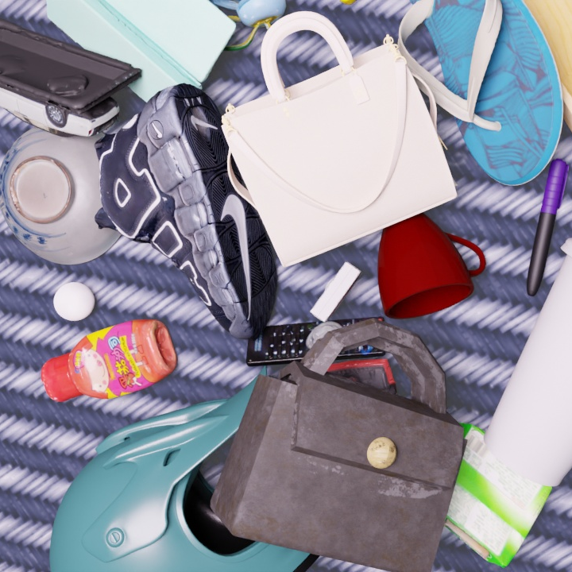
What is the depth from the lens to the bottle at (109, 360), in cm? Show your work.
Opposite edges: (43, 385), (172, 342)
True span across the view ≈ 14.1 cm
Span in the image = √((172 − 43)² + (385 − 342)²) = 136 px
Focal length ≈ 730 px
Distance from the camera = focal length × true span / span in the image = 730 × 14.1 / 136 = 75.7 cm
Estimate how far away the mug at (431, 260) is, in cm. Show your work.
Opposite edges: (377, 266), (485, 266)
True span across the view ≈ 10.3 cm
Span in the image = 485 − 377 = 108 px
Distance from the camera = focal length × true span / span in the image = 730 × 10.3 / 108 = 69.6 cm
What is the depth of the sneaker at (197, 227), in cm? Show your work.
Opposite edges: (156, 93), (252, 338)
True span across the view ≈ 25.4 cm
Span in the image = √((252 − 156)² + (338 − 93)²) = 263 px
Distance from the camera = focal length × true span / span in the image = 730 × 25.4 / 263 = 70.5 cm
